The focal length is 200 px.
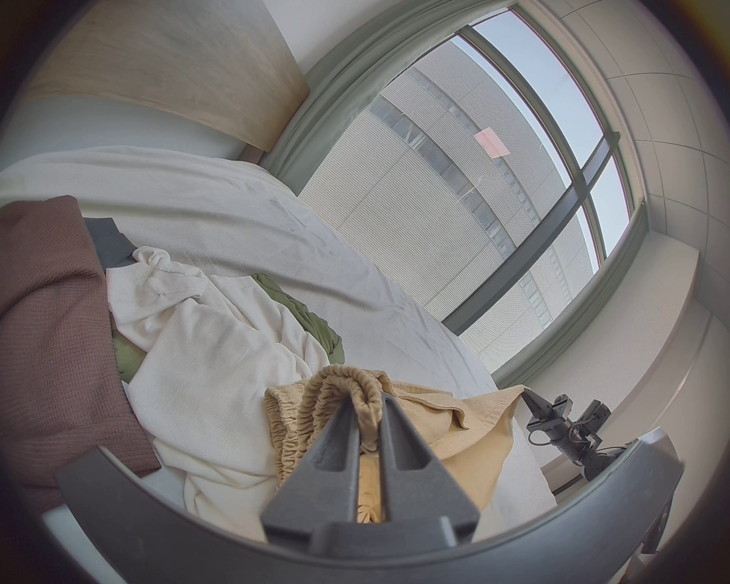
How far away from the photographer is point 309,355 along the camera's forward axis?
205 millimetres

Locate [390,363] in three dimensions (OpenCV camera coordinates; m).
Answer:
(0.052, 0.145, 0.391)

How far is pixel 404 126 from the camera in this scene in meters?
0.90

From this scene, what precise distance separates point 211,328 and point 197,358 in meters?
0.03

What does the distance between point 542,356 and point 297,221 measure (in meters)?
2.17

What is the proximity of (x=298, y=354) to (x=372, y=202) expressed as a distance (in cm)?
104.6

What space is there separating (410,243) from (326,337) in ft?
3.39

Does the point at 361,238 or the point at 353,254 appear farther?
the point at 361,238

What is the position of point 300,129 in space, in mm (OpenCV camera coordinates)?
(-312, -787, 756)

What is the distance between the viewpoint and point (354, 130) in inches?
35.57

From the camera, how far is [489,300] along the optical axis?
122.2 cm

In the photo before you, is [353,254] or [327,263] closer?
[327,263]

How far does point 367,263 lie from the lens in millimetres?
947

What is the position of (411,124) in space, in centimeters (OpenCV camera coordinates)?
(26.4, -96.5, 89.7)

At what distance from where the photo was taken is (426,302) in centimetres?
133.2

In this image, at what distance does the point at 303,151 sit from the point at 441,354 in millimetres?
1109

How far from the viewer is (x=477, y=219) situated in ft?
3.71

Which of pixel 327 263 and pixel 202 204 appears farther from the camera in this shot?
pixel 327 263

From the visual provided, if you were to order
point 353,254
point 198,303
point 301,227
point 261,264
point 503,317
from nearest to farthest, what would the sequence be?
point 198,303, point 261,264, point 301,227, point 353,254, point 503,317

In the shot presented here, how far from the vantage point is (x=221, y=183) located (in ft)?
1.33

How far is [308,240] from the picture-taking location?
56.5 centimetres

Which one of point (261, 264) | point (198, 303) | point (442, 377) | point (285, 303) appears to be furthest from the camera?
point (442, 377)

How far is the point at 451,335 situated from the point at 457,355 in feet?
0.92
